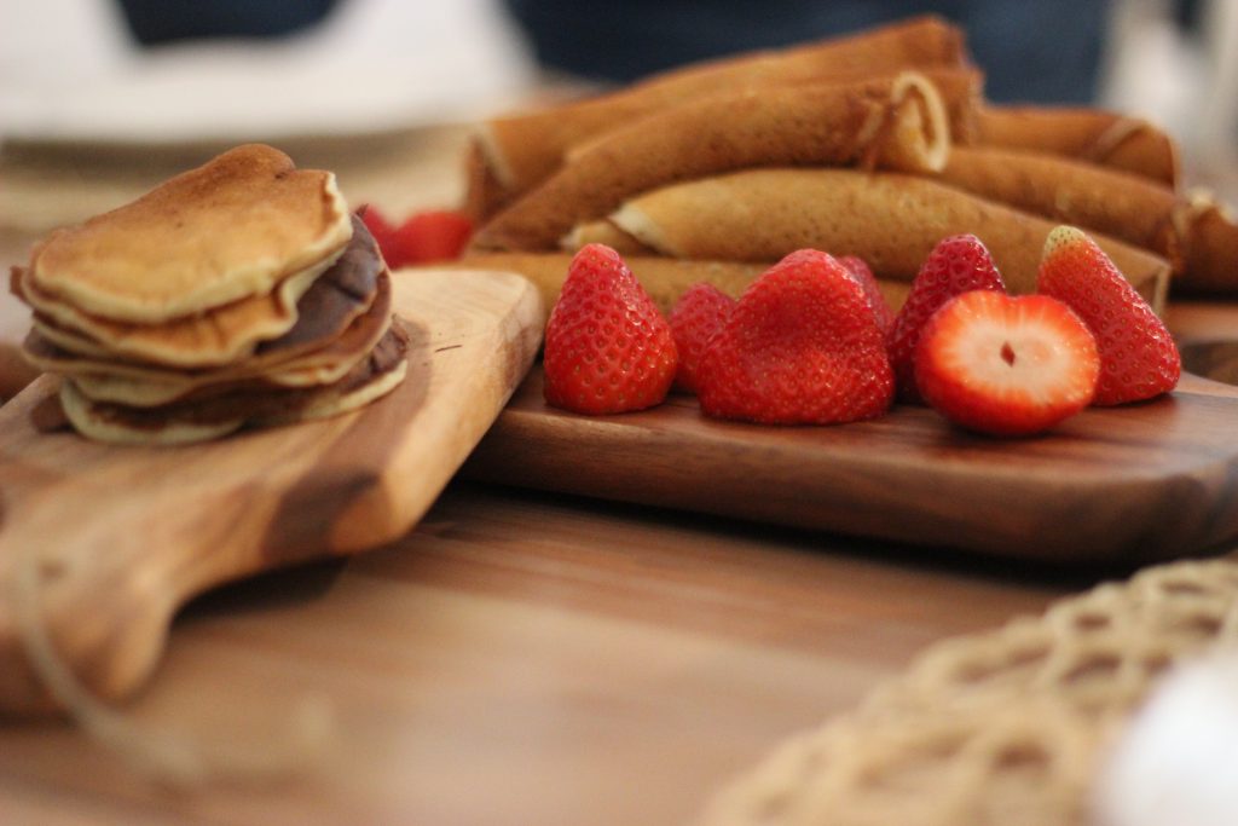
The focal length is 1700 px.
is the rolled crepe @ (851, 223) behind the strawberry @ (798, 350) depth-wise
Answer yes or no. Yes
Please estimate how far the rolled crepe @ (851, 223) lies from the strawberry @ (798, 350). Around 3.0 inches
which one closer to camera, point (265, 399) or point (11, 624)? Point (11, 624)
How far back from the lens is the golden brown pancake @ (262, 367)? Around 12.5 inches
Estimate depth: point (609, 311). Around 14.2 inches
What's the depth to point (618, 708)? Around 11.3 inches
